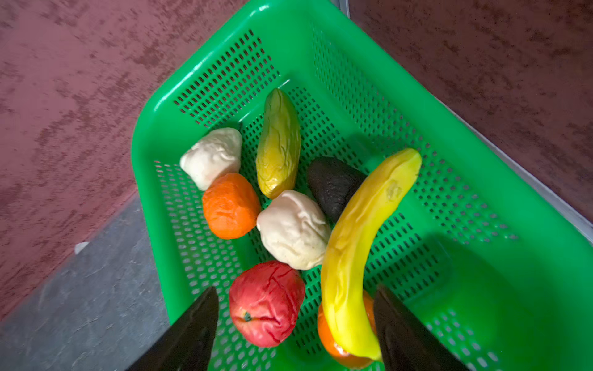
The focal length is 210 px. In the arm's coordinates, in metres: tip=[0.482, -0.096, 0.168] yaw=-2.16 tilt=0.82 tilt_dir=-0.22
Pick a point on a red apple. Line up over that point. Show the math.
Red apple: at (266, 304)
Where the gripper would land: (325, 277)
Error right in the image: about -0.055 m
Error up in the image: about -0.024 m
Image right, in the arm's axes = (cos(yaw), sin(yaw)) = (cos(-2.16), sin(-2.16)) = (-0.556, -0.831)
Image up, in the arm's axes = (-sin(yaw), cos(yaw)) = (0.831, -0.556)
Move = error right * image right + error up * image up = -0.055 * (-0.556, -0.831) + (-0.024) * (0.831, -0.556) = (0.011, 0.059) m
Target = tip + move = (0.482, -0.096) + (0.011, 0.059) = (0.493, -0.037) m
Distance to move = sqrt(0.011^2 + 0.059^2) = 0.060 m
Lined up to begin with (within 0.02 m)? 0.060 >= 0.02, so no
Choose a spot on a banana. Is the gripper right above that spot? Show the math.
Banana: at (359, 250)
Where the gripper would land: (325, 277)
Error right in the image: about 0.027 m
Error up in the image: about 0.018 m
Image right, in the arm's axes = (cos(yaw), sin(yaw)) = (cos(-2.16), sin(-2.16)) = (-0.556, -0.831)
Image up, in the arm's axes = (-sin(yaw), cos(yaw)) = (0.831, -0.556)
Move = error right * image right + error up * image up = 0.027 * (-0.556, -0.831) + 0.018 * (0.831, -0.556) = (0.000, -0.032) m
Target = tip + move = (0.482, -0.096) + (0.000, -0.032) = (0.482, -0.128) m
Distance to move = sqrt(0.000^2 + (-0.032)^2) = 0.032 m
Lined up (within 0.02 m)? 0.032 >= 0.02, so no
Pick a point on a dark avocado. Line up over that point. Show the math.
Dark avocado: at (331, 184)
Where the gripper would land: (325, 277)
Error right in the image: about 0.005 m
Error up in the image: about 0.075 m
Image right, in the arm's axes = (cos(yaw), sin(yaw)) = (cos(-2.16), sin(-2.16)) = (-0.556, -0.831)
Image up, in the arm's axes = (-sin(yaw), cos(yaw)) = (0.831, -0.556)
Move = error right * image right + error up * image up = 0.005 * (-0.556, -0.831) + 0.075 * (0.831, -0.556) = (0.060, -0.046) m
Target = tip + move = (0.482, -0.096) + (0.060, -0.046) = (0.542, -0.142) m
Distance to move = sqrt(0.060^2 + (-0.046)^2) = 0.076 m
Lined up to begin with (within 0.02 m)? 0.076 >= 0.02, so no
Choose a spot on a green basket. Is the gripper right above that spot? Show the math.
Green basket: at (481, 160)
Where the gripper would land: (325, 277)
Error right in the image: about 0.106 m
Error up in the image: about 0.067 m
Image right, in the arm's axes = (cos(yaw), sin(yaw)) = (cos(-2.16), sin(-2.16)) = (-0.556, -0.831)
Image up, in the arm's axes = (-sin(yaw), cos(yaw)) = (0.831, -0.556)
Move = error right * image right + error up * image up = 0.106 * (-0.556, -0.831) + 0.067 * (0.831, -0.556) = (-0.003, -0.125) m
Target = tip + move = (0.482, -0.096) + (-0.003, -0.125) = (0.479, -0.221) m
Distance to move = sqrt((-0.003)^2 + (-0.125)^2) = 0.125 m
Lined up (within 0.02 m)? 0.125 >= 0.02, so no
